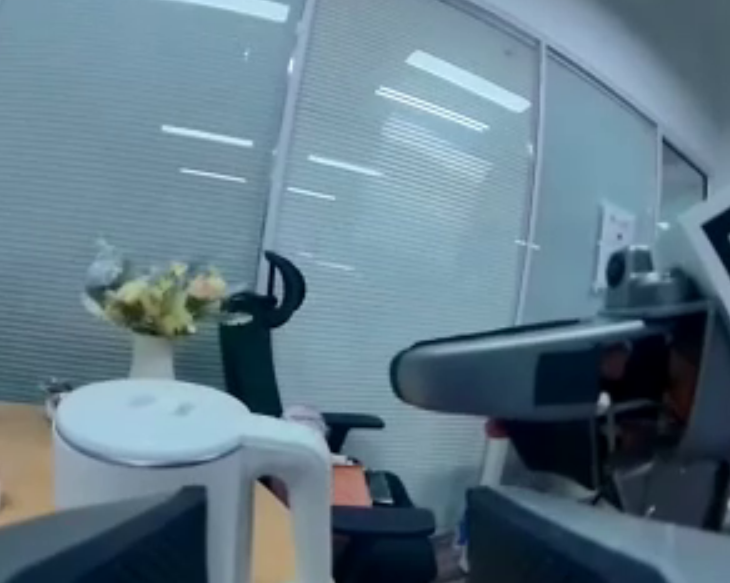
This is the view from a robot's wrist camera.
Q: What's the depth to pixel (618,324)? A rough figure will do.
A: Roughly 12 cm.
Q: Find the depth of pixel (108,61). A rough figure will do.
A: Approximately 95 cm.
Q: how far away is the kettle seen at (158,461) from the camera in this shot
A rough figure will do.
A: Somewhere near 18 cm.
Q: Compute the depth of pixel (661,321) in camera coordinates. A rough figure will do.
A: It's roughly 12 cm from the lens.
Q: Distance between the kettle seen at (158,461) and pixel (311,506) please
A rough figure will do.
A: Around 11 cm, point to point.
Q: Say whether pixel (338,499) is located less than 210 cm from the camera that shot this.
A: yes
